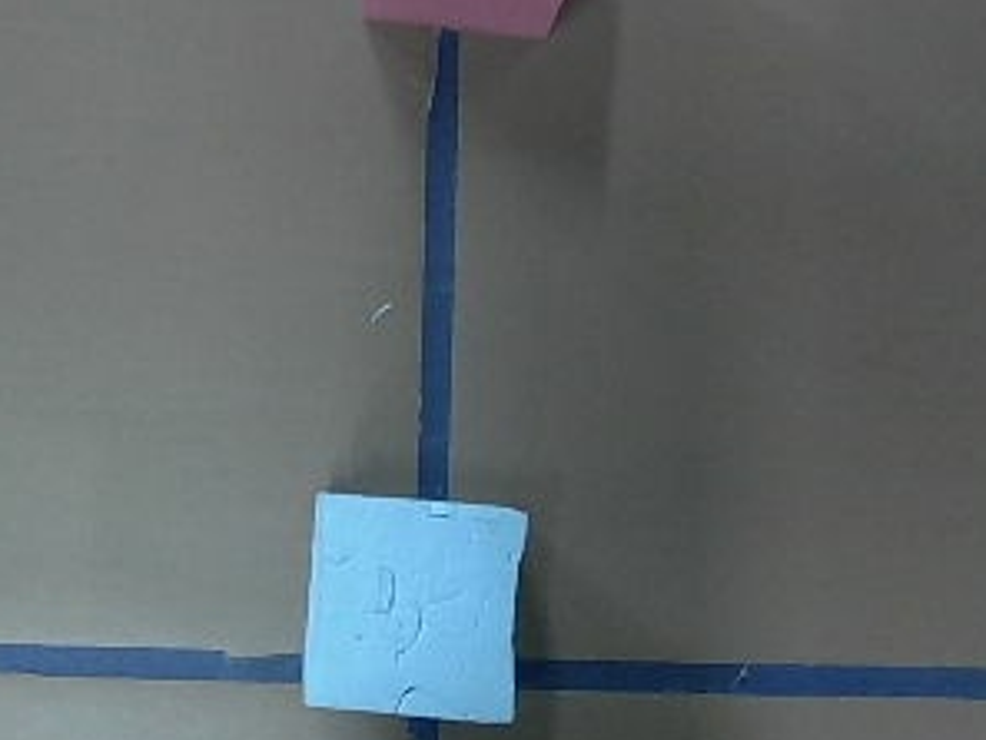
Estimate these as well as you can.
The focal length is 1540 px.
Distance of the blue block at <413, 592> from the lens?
428 mm
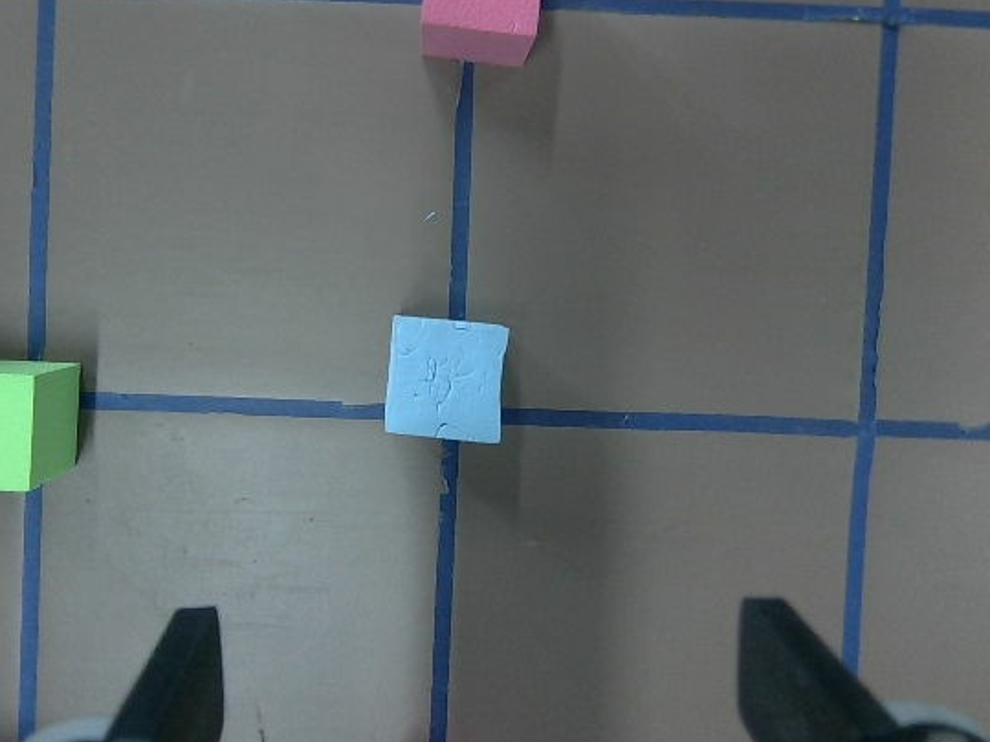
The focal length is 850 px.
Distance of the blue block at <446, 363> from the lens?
429 mm
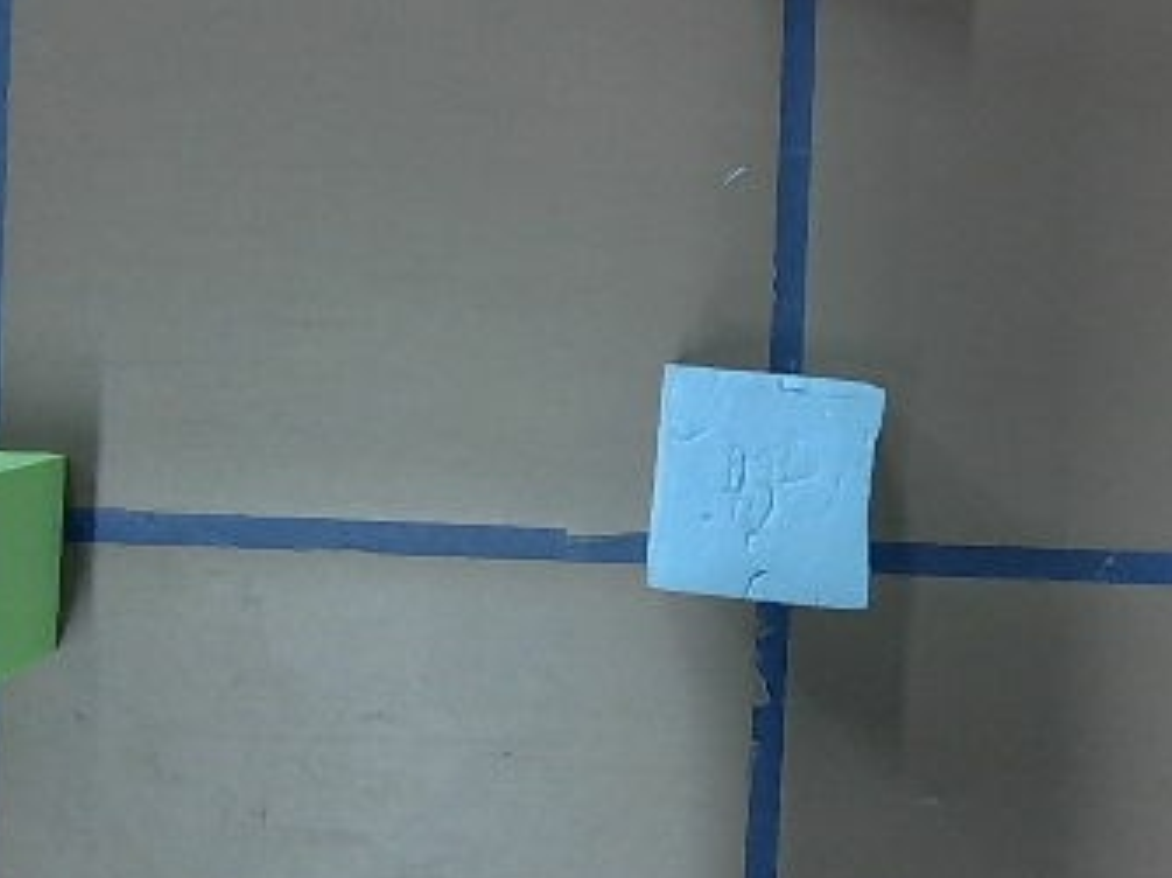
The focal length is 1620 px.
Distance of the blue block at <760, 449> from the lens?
428 mm
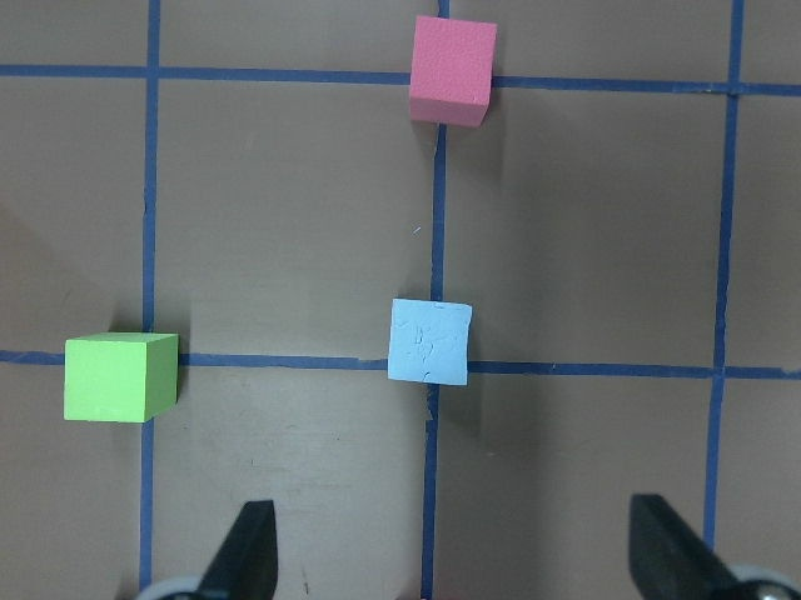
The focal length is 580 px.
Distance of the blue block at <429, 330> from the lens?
427 mm
